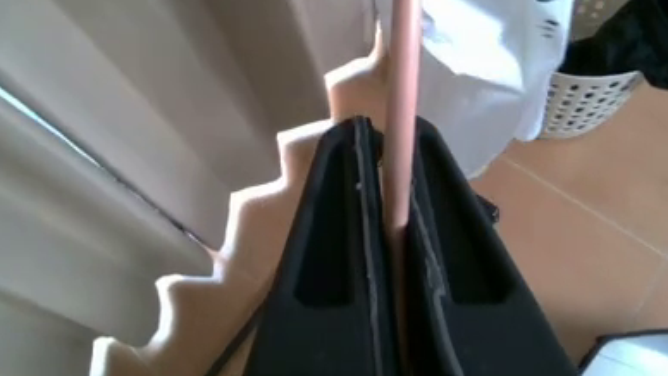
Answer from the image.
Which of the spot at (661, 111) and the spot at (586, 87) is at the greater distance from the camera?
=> The spot at (661, 111).
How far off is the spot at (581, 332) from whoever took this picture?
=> 1.129m.
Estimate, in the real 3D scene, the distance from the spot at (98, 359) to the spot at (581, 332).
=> 1.008m.
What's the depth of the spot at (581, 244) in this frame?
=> 1.190m.
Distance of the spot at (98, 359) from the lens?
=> 1.233m.
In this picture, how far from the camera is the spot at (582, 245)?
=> 1.188m.
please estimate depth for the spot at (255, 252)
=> 1.288m.
